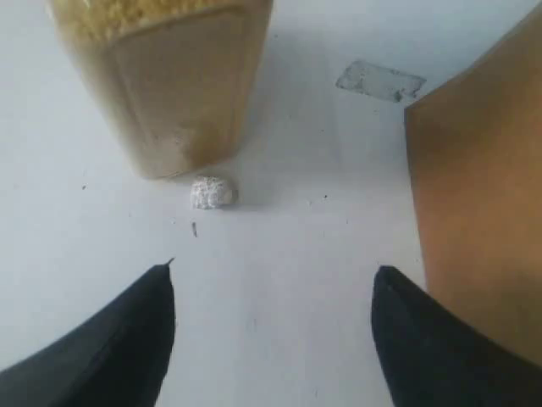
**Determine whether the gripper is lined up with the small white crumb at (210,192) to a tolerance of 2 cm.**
Nope

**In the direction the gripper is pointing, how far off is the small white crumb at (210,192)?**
9.0 cm

